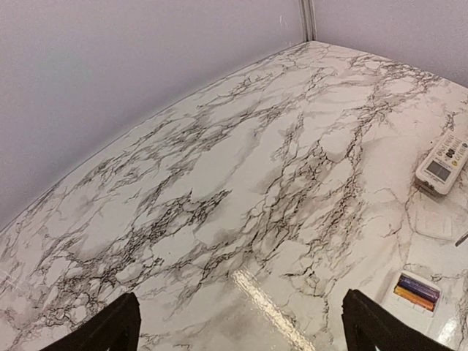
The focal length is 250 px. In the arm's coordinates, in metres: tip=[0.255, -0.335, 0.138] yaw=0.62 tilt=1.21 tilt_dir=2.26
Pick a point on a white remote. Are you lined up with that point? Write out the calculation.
White remote: pixel (437, 172)
Going straight down, the gripper lands at: (269, 344)
Offset right in the picture: about 0.224 m
Offset up in the picture: about 0.144 m
Picture right, in the arm's axes = (cos(yaw), sin(yaw)) = (cos(0.62), sin(0.62)) = (0.814, 0.581)
Picture up, in the arm's axes = (-sin(yaw), cos(yaw)) = (-0.581, 0.814)
Move = offset right * picture right + offset up * picture up = 0.224 * (0.814, 0.581) + 0.144 * (-0.581, 0.814) = (0.099, 0.247) m
Goal = tip + move = (0.255, -0.335) + (0.099, 0.247) = (0.354, -0.088) m
Length of the move = sqrt(0.099^2 + 0.247^2) = 0.266 m
Lined up (within 0.02 m)? 0.266 >= 0.02, so no
